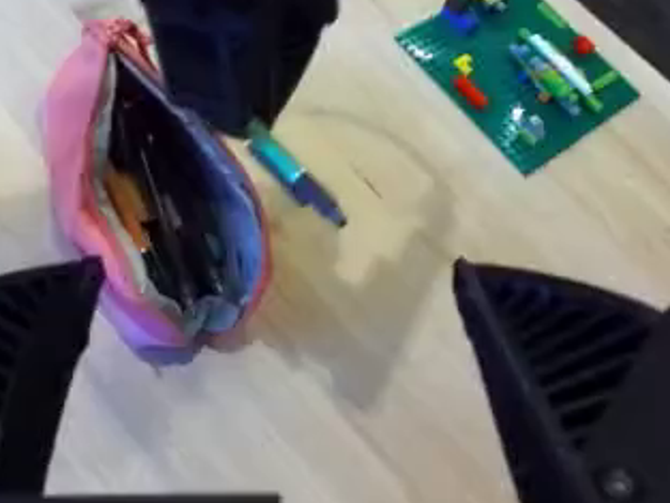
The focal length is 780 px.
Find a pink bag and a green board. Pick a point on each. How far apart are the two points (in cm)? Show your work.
Pink bag: pixel (129, 148), depth: about 51.2 cm
Green board: pixel (435, 43), depth: about 66.4 cm
Difference across the image: about 25.3 cm
Depth difference = 66.4 - 51.2 = 15.2 cm
Distance = sqrt(difference across the image^2 + depth difference^2) = sqrt(25.3^2 + 15.2^2) = 29.5 cm
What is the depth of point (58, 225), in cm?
51.8
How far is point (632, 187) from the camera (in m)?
0.633
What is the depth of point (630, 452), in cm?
11.3
